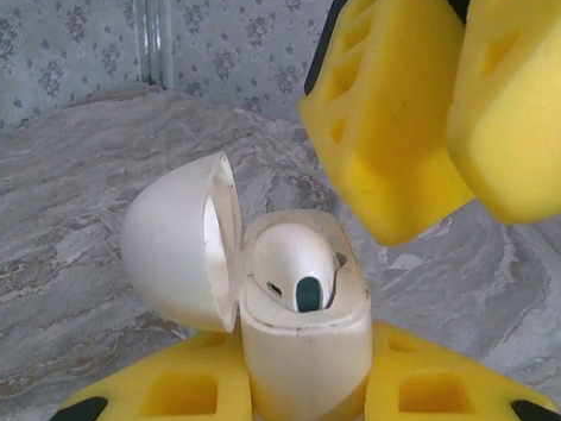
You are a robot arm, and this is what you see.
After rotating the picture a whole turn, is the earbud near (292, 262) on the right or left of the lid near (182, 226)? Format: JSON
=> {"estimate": "right"}
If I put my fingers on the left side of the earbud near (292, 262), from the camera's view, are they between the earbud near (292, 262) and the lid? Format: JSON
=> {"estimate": "yes"}
